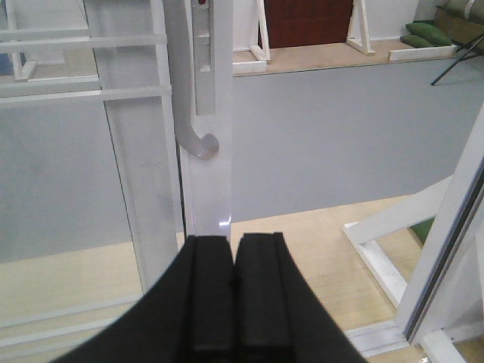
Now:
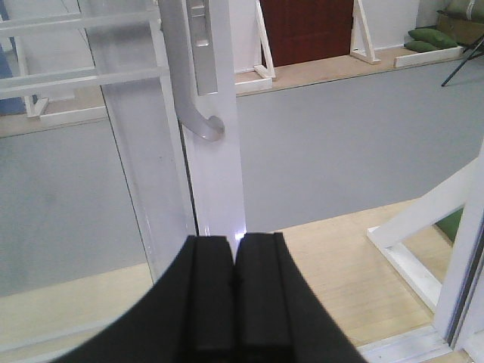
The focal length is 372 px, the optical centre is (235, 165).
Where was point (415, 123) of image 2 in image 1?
[401, 121]
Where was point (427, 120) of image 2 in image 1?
[413, 119]
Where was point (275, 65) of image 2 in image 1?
[271, 47]
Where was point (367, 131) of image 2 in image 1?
[355, 125]
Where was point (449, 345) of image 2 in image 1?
[407, 339]
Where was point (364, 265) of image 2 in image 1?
[338, 259]
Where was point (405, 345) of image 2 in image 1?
[367, 337]
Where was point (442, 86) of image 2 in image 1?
[432, 85]
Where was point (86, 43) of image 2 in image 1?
[93, 60]
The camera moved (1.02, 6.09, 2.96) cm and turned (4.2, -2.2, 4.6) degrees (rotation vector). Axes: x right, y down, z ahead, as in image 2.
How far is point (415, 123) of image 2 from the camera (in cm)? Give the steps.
In image 1: (401, 121)
Lens distortion: small
Without the rotation = (401, 121) rotated by (-4.2, 2.2, -4.6) degrees = (414, 134)
Shift in y = 134 − 123 = 11 px
Pixels from centre = 134 − 165 = -31 px
Depth = (focal length × move down − pixels from centre × move ahead) ÷ shift = (372 × 6.09 − (-31) × 2.96) ÷ 11 = (2265.48 − (-91.76)) ÷ 11 = 2357.24 ÷ 11 = 214.3 cm
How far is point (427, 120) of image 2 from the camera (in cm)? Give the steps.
In image 1: (413, 119)
Lens distortion: small
Without the rotation = (413, 119) rotated by (-4.2, 2.2, -4.6) degrees = (426, 131)
Shift in y = 131 − 120 = 11 px
Pixels from centre = 131 − 165 = -34 px
Depth = (focal length × move down − pixels from centre × move ahead) ÷ shift = (372 × 6.09 − (-34) × 2.96) ÷ 11 = (2265.48 − (-100.64)) ÷ 11 = 2366.12 ÷ 11 = 215.1 cm
